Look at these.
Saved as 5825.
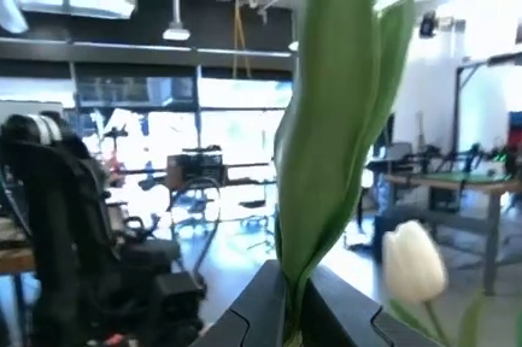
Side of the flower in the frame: right.
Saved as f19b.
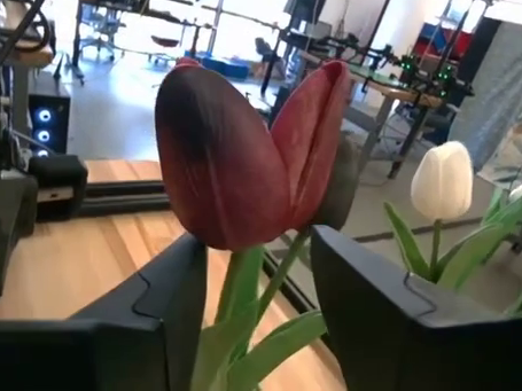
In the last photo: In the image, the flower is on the right.
